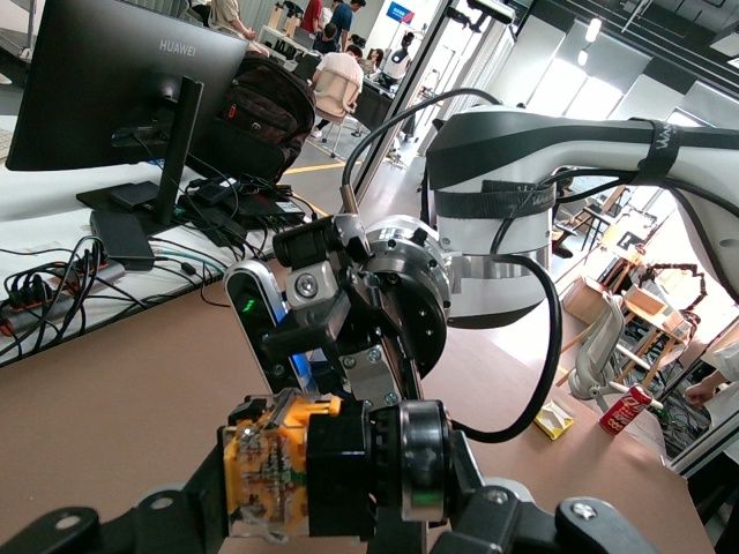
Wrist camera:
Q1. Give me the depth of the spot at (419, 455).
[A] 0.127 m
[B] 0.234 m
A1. A

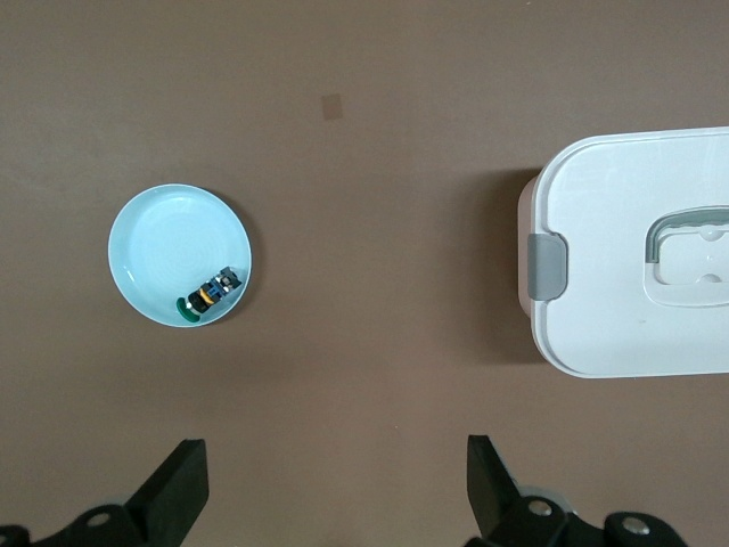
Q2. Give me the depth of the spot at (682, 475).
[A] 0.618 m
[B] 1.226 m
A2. A

